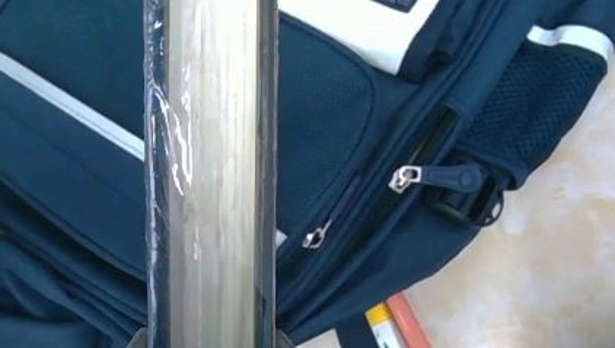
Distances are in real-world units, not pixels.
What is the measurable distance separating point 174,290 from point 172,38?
38 mm

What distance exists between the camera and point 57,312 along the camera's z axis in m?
0.317

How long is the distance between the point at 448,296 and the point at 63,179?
232mm

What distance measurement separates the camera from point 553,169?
390 millimetres

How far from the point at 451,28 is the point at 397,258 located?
120mm

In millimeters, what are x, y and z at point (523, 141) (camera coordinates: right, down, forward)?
(107, -15, 334)

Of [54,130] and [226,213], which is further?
[54,130]

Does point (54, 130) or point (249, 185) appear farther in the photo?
point (54, 130)

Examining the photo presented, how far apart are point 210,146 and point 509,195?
0.323 m

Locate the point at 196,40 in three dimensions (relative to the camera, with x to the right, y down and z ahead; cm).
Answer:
(-1.7, -2.0, 9.5)

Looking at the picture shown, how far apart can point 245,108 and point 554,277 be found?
32.1cm

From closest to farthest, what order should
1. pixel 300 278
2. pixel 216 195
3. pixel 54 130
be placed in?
pixel 216 195 < pixel 300 278 < pixel 54 130

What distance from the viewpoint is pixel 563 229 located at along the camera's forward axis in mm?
380

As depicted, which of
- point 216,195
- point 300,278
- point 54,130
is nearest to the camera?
point 216,195

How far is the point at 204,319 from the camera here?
0.092m

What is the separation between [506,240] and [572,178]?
0.053 m

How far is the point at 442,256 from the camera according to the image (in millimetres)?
338

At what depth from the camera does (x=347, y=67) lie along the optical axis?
33.5 centimetres

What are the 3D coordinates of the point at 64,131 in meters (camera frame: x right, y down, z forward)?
(-0.139, -0.024, 0.353)

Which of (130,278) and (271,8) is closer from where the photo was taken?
(271,8)

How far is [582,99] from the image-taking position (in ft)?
1.128

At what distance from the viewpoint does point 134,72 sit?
355 millimetres

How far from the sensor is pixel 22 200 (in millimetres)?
331
